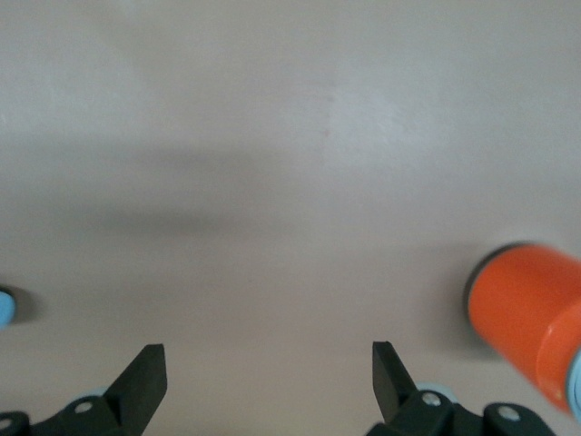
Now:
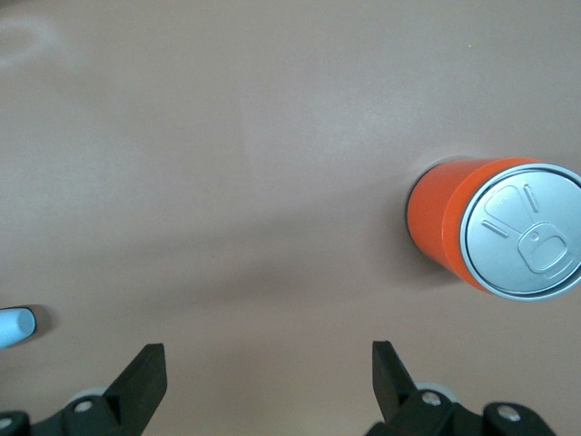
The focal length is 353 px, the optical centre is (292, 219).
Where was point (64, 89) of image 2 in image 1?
[114, 40]
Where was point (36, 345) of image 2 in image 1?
[8, 333]
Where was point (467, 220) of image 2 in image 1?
out of view
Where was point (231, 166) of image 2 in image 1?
[299, 189]
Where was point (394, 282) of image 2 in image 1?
[433, 348]
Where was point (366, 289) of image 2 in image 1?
[402, 349]
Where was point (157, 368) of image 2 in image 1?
on the gripper
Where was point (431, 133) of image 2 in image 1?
[521, 210]
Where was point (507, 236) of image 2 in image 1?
out of view
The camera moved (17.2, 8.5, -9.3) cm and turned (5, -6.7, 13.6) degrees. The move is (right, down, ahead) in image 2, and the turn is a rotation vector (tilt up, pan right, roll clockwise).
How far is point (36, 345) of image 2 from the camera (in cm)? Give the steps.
In image 1: (8, 333)
Lens distortion: small
Corrected for the turn = (8, 333) rotated by (-5, 6.7, -13.6) degrees = (97, 415)
Shift in y = 415 - 345 = 70 px
Pixels from centre = 415 - 219 = 196 px
Depth = (focal length · move down - pixels from centre · move ahead) / shift = (353 · 8.5 - 196 · (-9.3)) / 70 = (3000.5 - (-1822.8)) / 70 = 4823.3 / 70 = 68.9 cm
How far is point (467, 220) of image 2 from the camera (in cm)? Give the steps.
In image 1: out of view, so can't triangulate
Depth by eye ≈ 41.8 cm
